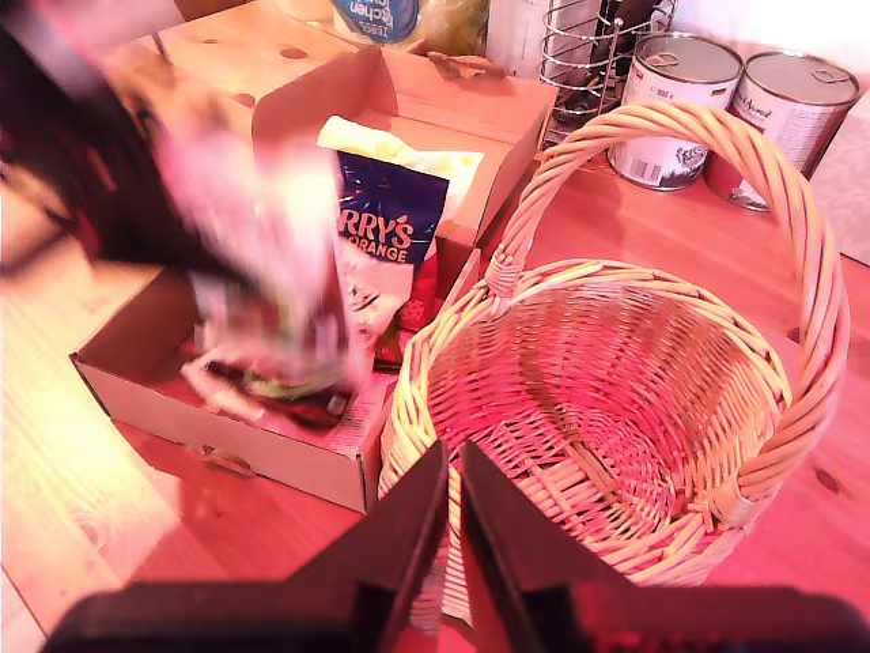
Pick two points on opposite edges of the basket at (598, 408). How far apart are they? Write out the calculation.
Actual size ≈ 16.7 cm
Edges: (468, 291), (766, 508)
Apparent size = √((766 - 468)² + (508 - 291)²) = 369 px
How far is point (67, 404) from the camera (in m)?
0.427
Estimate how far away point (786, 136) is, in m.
0.553
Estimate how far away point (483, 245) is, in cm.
55.7
